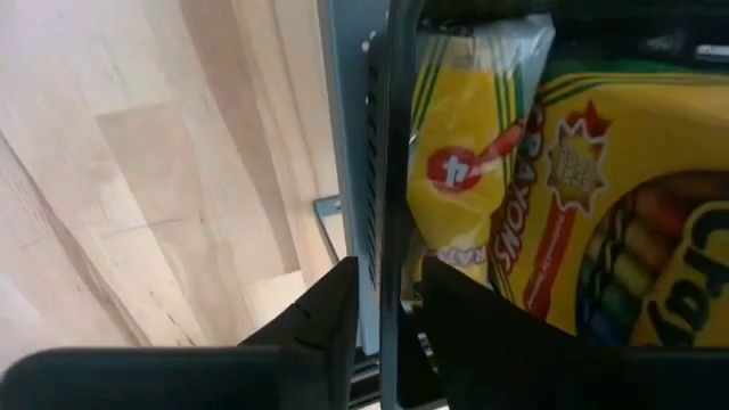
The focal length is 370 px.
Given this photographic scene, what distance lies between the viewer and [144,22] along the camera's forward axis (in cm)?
19.6

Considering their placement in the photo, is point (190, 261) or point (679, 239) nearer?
point (679, 239)

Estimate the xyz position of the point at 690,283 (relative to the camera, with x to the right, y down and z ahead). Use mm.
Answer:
(58, 13, 65)

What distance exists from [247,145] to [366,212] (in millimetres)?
145

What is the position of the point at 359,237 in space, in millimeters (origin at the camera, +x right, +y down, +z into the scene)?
(-1, 11, 133)

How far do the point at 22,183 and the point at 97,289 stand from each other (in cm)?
8.6

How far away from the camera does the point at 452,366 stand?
8.3 cm

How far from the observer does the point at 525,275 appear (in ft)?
0.344

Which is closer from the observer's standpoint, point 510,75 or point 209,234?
point 510,75

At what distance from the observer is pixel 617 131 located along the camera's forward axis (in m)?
0.079

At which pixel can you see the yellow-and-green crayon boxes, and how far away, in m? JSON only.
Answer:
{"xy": [568, 193], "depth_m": 0.091}

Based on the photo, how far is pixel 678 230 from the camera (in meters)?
0.067

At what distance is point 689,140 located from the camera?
0.218 feet

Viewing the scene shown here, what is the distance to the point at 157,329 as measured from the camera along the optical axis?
0.958 ft

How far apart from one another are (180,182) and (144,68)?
72 millimetres

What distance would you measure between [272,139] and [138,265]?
0.436 ft

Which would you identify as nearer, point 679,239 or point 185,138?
point 679,239

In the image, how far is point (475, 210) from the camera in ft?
0.343
